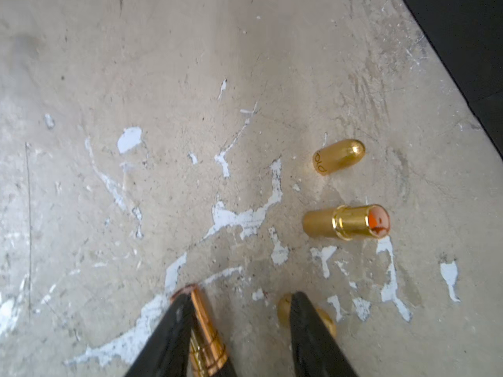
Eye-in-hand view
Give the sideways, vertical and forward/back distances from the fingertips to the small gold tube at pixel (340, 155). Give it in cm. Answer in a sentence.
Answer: Relative to the gripper's fingertips, the small gold tube at pixel (340, 155) is positioned 6.7 cm right, 1.1 cm up and 9.8 cm forward.
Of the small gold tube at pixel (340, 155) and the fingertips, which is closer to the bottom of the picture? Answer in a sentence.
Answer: The fingertips are closer to the bottom edge than the small gold tube at pixel (340, 155).
